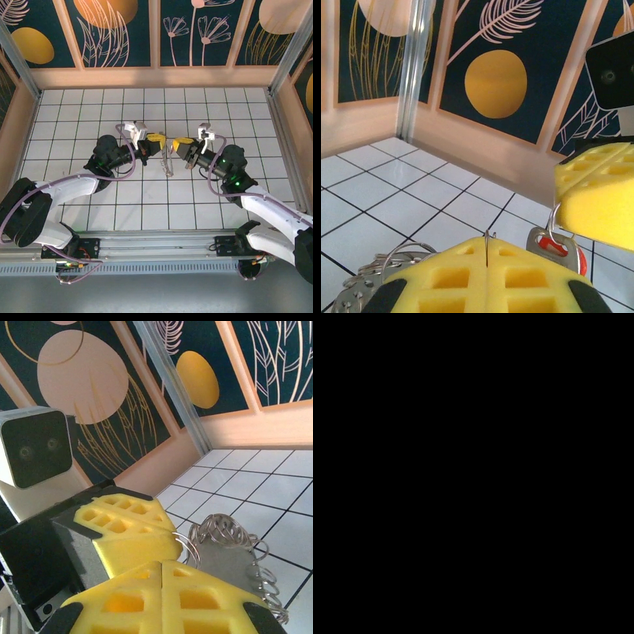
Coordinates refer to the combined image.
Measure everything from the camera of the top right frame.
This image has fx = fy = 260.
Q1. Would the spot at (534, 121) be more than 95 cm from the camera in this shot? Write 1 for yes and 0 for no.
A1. 0

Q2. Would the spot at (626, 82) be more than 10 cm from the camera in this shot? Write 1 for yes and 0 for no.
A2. 1

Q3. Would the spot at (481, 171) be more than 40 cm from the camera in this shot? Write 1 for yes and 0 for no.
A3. 1

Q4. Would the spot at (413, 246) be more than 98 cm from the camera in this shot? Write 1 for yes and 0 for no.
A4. 0

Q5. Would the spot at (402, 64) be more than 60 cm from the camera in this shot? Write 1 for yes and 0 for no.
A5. 1

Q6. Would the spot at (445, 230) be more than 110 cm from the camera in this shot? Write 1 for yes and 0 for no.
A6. 0

